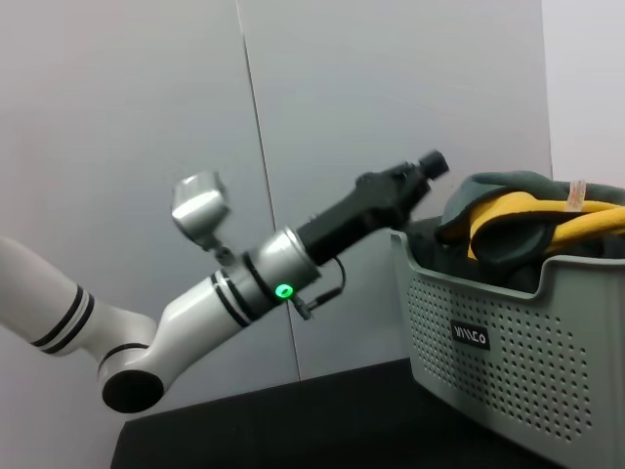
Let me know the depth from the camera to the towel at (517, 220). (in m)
It's about 0.502m away.
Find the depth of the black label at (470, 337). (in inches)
Approximately 22.3in.
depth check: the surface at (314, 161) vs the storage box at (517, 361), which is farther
The more distant is the surface at (314, 161).
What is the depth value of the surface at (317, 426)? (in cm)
Its depth is about 64.4cm.
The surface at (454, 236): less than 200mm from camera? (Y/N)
N
